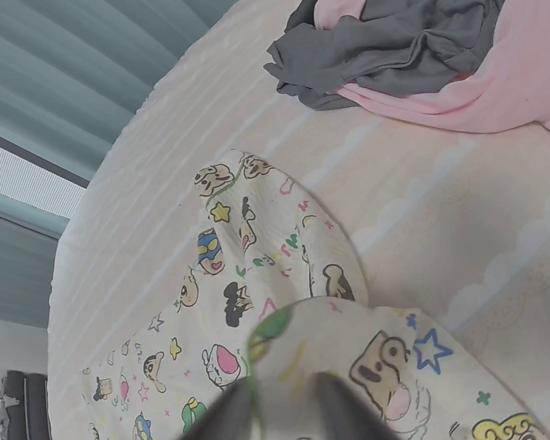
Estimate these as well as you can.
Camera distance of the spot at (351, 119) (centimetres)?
approximately 22.0 centimetres
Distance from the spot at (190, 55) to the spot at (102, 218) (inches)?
approximately 23.3 inches
